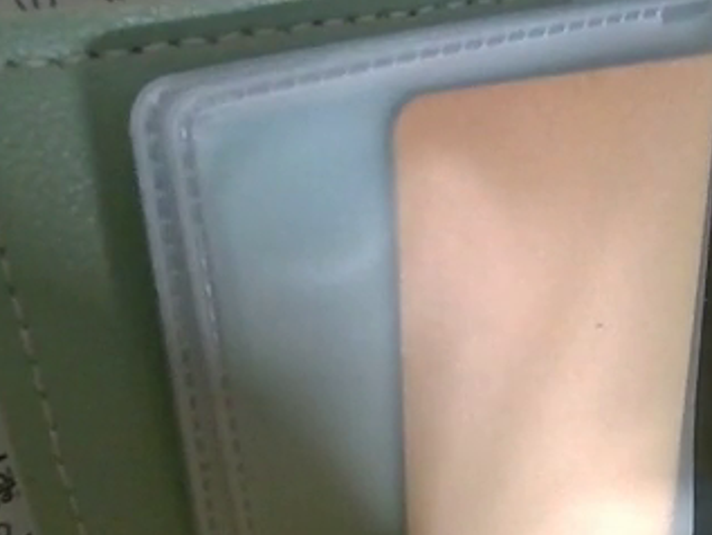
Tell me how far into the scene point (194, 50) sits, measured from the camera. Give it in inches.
2.8 in

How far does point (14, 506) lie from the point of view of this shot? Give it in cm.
7.5 cm

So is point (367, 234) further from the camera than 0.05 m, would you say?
Yes

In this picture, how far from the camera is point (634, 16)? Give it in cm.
8.9 cm

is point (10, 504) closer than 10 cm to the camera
Yes

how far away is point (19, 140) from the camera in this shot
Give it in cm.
6.6 cm

